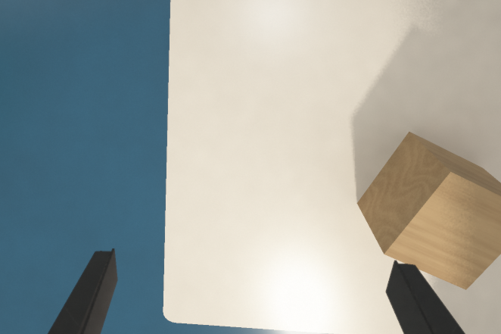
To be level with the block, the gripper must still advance 9.5 cm.
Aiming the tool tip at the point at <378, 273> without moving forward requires 10.0 cm right and 12.3 cm down.
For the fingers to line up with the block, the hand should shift 10.1 cm right.
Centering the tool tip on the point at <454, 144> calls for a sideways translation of 12.8 cm right.
